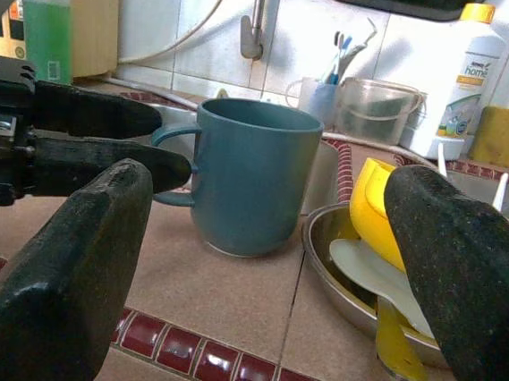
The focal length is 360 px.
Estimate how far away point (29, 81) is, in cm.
15.7
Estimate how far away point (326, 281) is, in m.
0.20
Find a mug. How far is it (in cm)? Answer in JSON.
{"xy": [254, 146], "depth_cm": 20.9}
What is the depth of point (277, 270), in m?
0.24
